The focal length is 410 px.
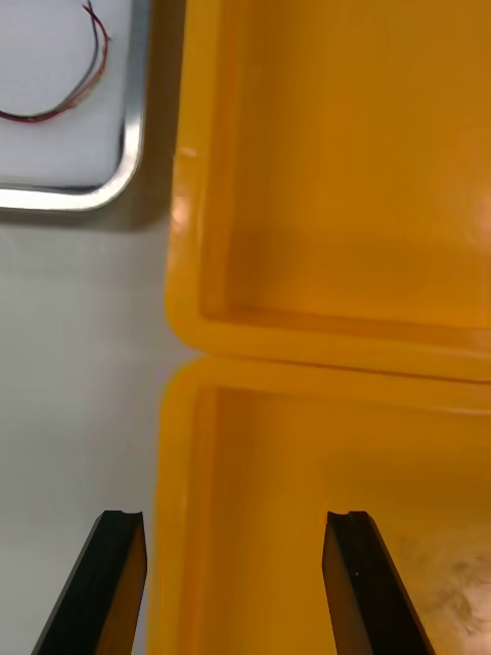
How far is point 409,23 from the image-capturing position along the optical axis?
230 mm

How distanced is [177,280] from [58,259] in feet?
0.379

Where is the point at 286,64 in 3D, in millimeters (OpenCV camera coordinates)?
(30, -157, 239)

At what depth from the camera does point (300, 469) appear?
259mm

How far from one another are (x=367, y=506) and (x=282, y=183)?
209mm

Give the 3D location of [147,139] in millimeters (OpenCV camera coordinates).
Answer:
(-55, -117, 250)

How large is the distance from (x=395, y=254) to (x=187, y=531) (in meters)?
0.194

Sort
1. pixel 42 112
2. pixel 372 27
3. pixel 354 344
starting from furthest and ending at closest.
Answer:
1. pixel 42 112
2. pixel 372 27
3. pixel 354 344

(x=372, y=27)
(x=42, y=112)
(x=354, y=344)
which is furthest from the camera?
(x=42, y=112)

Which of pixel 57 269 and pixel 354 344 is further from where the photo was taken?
pixel 57 269

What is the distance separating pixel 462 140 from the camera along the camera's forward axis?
9.10 inches

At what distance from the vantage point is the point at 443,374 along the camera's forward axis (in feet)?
0.600

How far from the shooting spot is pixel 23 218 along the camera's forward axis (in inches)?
10.44

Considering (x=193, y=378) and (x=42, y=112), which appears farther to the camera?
(x=42, y=112)

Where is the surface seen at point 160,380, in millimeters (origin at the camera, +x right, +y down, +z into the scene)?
(-50, 34, 261)

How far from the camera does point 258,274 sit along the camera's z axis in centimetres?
25.1

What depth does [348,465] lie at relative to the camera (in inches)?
10.03

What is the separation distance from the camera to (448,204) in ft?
0.771

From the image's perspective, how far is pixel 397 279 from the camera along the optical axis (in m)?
0.242

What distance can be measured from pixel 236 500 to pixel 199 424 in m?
0.094

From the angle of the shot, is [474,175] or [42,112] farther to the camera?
[42,112]

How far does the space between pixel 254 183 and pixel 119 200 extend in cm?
8.6

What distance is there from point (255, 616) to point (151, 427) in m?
0.147
